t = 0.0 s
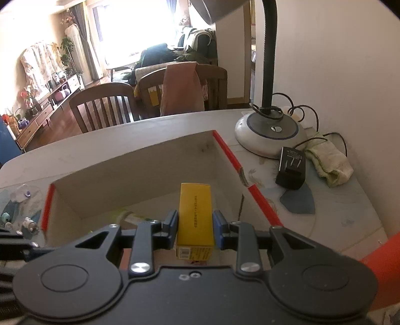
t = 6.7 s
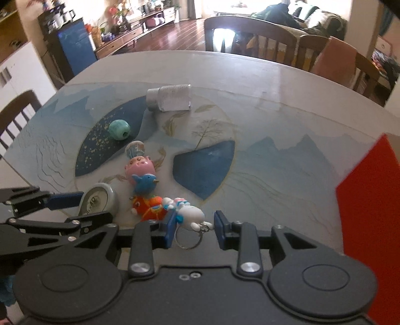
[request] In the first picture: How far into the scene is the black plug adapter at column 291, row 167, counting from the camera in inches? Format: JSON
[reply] {"value_in": 11.3}
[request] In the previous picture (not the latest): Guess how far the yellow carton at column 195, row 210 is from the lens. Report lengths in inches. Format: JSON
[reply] {"value_in": 5.6}
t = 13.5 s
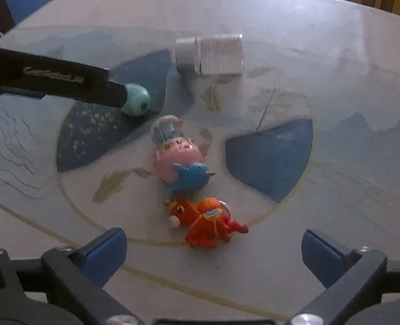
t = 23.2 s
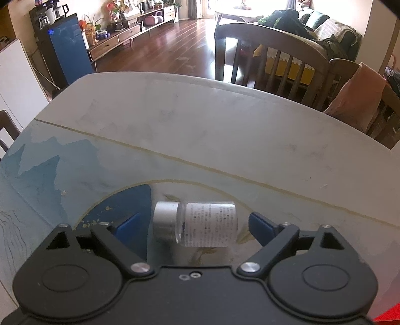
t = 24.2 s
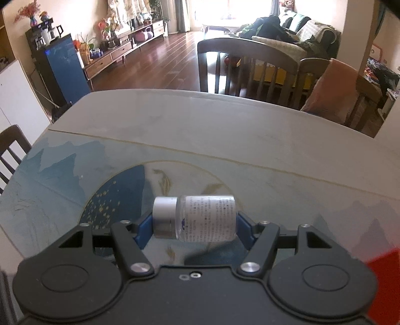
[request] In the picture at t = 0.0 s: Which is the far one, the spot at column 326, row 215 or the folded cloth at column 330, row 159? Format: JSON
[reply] {"value": "folded cloth at column 330, row 159"}
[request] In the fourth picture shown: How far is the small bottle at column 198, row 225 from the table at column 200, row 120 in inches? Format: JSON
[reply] {"value_in": 6.4}
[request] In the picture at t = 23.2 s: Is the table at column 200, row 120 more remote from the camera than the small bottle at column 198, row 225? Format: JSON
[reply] {"value": true}
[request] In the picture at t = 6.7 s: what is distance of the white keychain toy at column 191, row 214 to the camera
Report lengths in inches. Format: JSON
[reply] {"value_in": 5.4}
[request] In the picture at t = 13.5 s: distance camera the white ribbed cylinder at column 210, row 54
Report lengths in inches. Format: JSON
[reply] {"value_in": 11.7}
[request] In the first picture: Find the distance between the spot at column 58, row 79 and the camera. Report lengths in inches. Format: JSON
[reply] {"value_in": 109.6}
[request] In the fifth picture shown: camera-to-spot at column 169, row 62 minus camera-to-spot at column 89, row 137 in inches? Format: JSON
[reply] {"value_in": 82.4}
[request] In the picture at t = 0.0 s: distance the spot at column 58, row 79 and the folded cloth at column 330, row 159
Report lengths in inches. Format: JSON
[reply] {"value_in": 175.8}
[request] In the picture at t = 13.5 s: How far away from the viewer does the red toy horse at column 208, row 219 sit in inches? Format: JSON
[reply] {"value_in": 8.2}
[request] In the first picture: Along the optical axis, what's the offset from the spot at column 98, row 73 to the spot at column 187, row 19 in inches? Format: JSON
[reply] {"value_in": -22.1}
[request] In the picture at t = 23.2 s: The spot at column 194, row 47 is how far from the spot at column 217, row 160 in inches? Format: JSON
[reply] {"value_in": 105.3}
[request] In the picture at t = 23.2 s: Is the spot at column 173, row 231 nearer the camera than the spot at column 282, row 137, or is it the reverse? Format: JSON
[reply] {"value": "spot at column 173, row 231"}
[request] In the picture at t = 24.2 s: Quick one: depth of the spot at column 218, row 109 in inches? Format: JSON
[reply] {"value_in": 14.7}
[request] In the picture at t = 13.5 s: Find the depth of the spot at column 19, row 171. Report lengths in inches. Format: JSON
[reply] {"value_in": 10.7}
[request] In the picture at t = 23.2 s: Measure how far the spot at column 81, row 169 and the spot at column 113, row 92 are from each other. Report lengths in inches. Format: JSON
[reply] {"value_in": 7.0}
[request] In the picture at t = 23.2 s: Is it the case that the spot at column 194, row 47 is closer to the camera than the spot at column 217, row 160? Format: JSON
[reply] {"value": false}
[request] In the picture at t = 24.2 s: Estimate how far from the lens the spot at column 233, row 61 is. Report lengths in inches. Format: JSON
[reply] {"value_in": 69.7}
